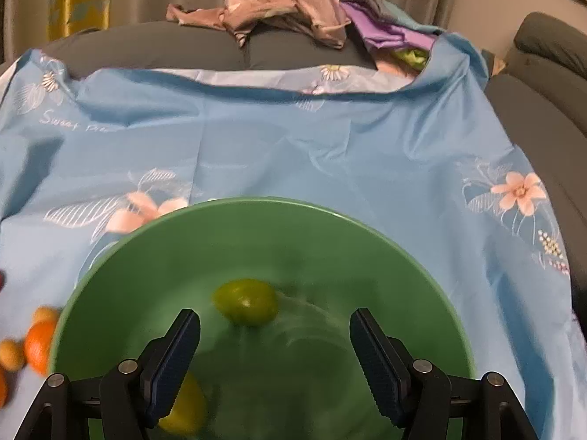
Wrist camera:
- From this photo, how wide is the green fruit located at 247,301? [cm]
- 3.1 cm
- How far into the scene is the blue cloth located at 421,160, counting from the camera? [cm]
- 44.6 cm
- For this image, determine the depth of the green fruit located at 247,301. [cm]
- 17.5 cm
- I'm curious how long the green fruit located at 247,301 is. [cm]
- 4.5 cm
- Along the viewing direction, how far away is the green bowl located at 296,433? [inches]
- 5.5 in
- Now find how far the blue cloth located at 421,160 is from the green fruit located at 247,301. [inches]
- 17.5 in
